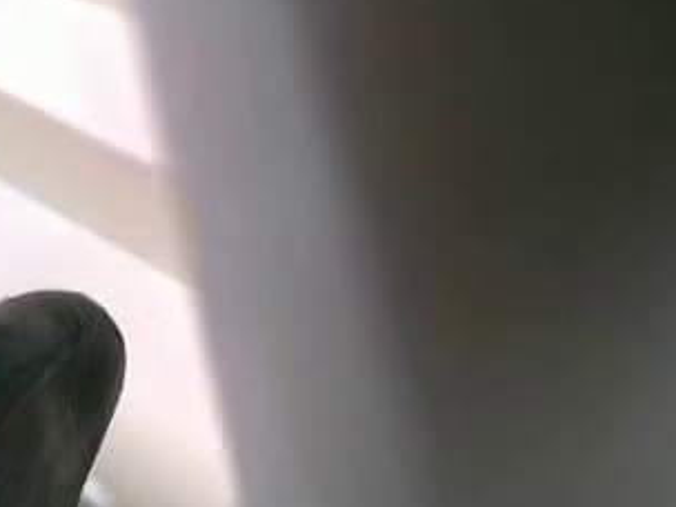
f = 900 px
**Question:** What is the true 3D distance from point (23, 412) to point (650, 158) (millimeters)? No need to be exact.
**Answer:** 56 mm

**Question:** What distance separates point (610, 327) from point (657, 321) (millimeters)? No need to be exact.
**Answer:** 4 mm

**Question:** Depth of point (345, 107) from the viewer (millimeters)? No need to be exact.
**Answer:** 76 mm

**Question:** I want to know how far point (650, 158) is from the camera. Answer in millimeters. No need to be exact.
**Answer:** 65 mm

**Question:** Does point (657, 321) lie beyond 48 mm of the camera?
**Answer:** Yes

**Question:** Can you tell how far point (430, 214) is from the camera (millimeters)? No need to be exact.
**Answer:** 72 mm

**Question:** Along the viewing direction, how far away is point (610, 327) (millimeters)? No need to be exact.
**Answer:** 76 mm

**Question:** Checking: how far is point (23, 412) from my camera right now (millimeters)? No need to be exact.
**Answer:** 79 mm

